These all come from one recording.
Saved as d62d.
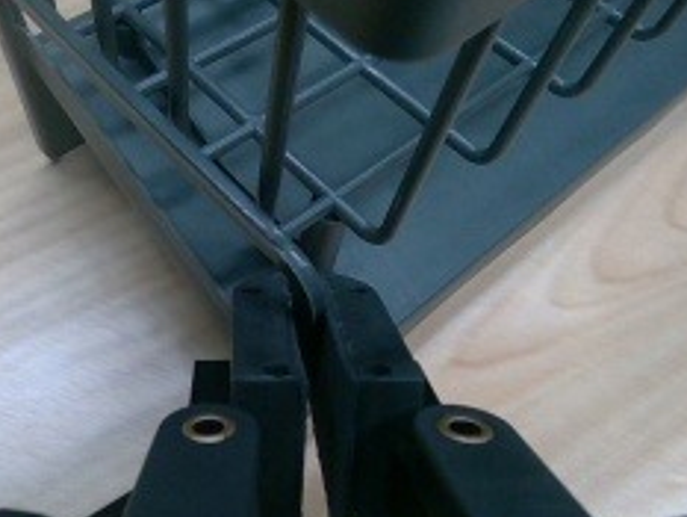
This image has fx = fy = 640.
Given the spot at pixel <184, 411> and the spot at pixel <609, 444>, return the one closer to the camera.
The spot at pixel <184, 411>.
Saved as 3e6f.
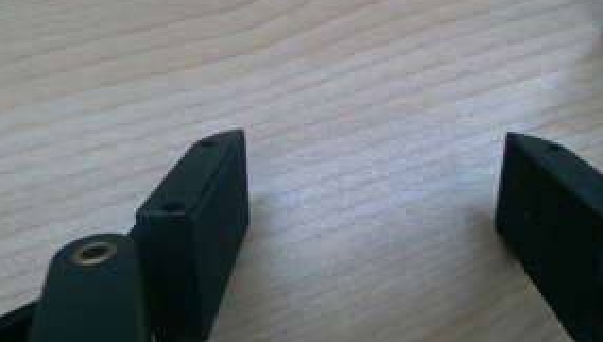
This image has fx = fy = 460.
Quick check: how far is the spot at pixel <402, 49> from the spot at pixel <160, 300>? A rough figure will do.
9 centimeters.
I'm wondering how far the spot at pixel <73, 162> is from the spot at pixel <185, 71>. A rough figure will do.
4 centimeters.
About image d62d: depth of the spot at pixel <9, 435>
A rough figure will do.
12 centimeters.
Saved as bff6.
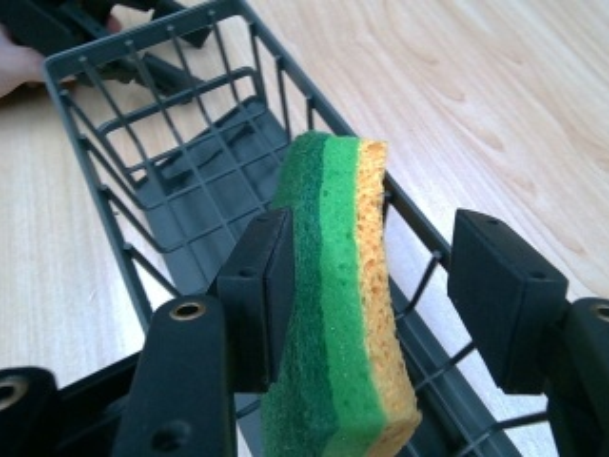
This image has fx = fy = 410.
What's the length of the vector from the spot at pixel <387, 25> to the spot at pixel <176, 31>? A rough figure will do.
20 centimeters.
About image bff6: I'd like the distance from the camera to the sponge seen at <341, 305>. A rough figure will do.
11 centimeters.
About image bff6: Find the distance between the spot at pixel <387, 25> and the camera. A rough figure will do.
33 centimeters.
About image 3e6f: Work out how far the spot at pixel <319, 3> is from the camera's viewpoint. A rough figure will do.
14 centimeters.
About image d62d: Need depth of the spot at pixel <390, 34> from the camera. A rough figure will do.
6 centimeters.
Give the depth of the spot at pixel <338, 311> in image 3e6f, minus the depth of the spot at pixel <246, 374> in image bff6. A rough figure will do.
2 centimeters.
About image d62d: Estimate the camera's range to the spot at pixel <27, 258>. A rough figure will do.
14 centimeters.
